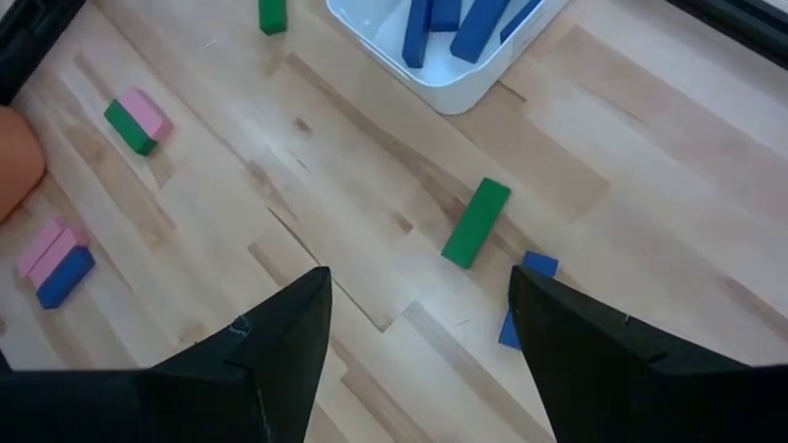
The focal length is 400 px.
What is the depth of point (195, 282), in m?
0.41
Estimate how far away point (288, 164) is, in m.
0.40
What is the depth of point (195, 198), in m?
0.42
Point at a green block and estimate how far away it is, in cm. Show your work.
Pixel: (477, 222)
Edges: (454, 263), (498, 183)
Size in the image = √((498 - 454)² + (263 - 183)²) = 91 px
Actual size ≈ 7.4 cm
Depth = focal length × actual size / size in the image = 400 × 7.4 / 91 = 32.5 cm
